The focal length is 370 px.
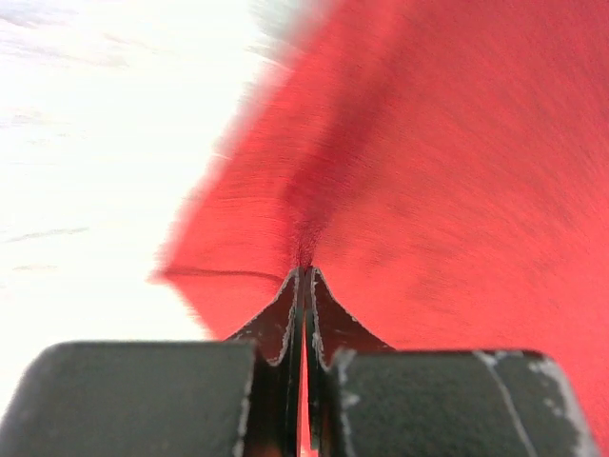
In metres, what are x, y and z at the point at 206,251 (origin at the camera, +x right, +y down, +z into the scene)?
(-0.055, 0.011, 0.197)

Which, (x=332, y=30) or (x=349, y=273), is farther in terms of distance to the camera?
(x=349, y=273)

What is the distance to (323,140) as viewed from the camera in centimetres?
17.2

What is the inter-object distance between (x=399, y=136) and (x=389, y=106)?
0.014 metres

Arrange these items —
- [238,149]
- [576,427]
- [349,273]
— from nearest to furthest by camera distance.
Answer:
1. [576,427]
2. [238,149]
3. [349,273]

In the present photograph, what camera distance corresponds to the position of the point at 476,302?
198mm

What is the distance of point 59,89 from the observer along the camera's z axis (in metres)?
0.170

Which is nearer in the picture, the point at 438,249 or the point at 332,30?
the point at 332,30

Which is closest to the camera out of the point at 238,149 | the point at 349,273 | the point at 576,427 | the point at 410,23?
the point at 576,427

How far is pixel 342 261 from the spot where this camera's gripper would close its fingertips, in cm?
4.9

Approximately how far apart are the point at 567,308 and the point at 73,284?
11.01 inches

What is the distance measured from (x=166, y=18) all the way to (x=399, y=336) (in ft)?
0.630

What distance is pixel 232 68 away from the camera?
15.5 centimetres

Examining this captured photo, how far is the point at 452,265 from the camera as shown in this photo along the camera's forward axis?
19.5 cm

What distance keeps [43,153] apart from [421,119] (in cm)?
18.7

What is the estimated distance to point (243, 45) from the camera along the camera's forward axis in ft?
0.494

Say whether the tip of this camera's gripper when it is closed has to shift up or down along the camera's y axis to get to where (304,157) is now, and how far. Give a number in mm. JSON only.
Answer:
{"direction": "up", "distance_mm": 53}

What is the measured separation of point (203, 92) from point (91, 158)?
0.070 meters

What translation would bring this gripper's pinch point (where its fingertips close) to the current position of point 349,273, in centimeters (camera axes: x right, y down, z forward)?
(2.3, 0.4, 4.8)

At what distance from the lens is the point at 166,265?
0.206 metres

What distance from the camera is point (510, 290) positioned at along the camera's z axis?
7.63 inches

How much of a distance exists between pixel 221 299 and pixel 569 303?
185 mm

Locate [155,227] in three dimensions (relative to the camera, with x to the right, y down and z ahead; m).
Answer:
(-0.082, -0.002, 0.196)

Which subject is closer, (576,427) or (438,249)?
(576,427)

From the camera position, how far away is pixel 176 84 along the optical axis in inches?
6.36

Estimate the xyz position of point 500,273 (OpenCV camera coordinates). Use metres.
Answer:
(0.099, 0.023, 0.192)

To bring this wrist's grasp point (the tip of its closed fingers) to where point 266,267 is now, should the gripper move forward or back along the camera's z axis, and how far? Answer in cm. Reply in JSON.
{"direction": "forward", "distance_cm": 4.6}
